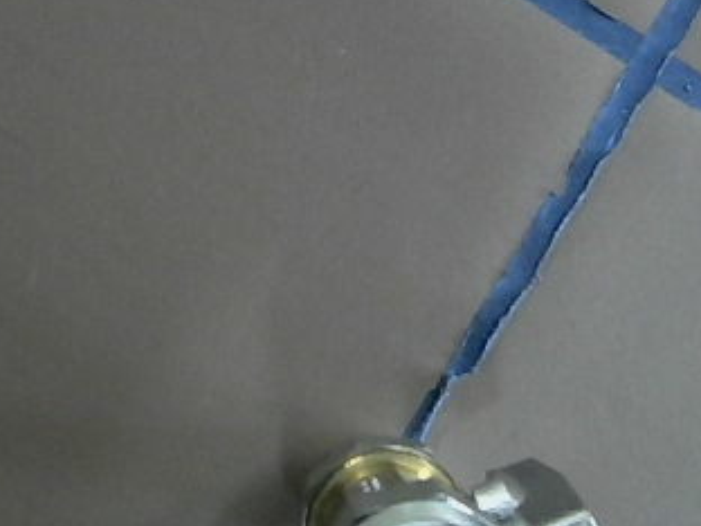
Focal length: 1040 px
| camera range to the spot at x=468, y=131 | 28.7cm. |
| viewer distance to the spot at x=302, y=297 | 28.3cm. |
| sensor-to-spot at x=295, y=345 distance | 28.3cm. |
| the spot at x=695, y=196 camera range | 29.2cm. |
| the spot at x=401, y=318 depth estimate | 28.6cm. |
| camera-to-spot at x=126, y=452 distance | 28.0cm. |
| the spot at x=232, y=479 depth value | 28.2cm. |
